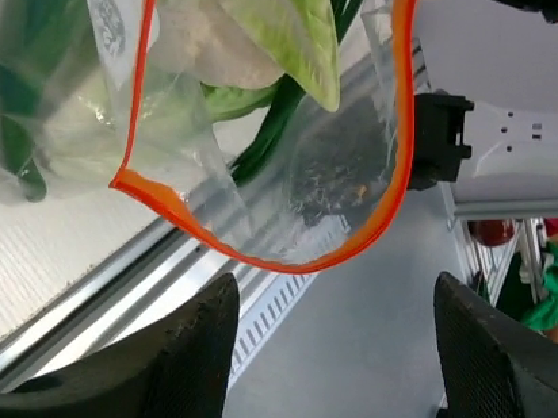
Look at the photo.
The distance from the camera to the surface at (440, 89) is 0.81m.
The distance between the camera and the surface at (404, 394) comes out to 0.70m.
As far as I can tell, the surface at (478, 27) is 0.73m from the camera.
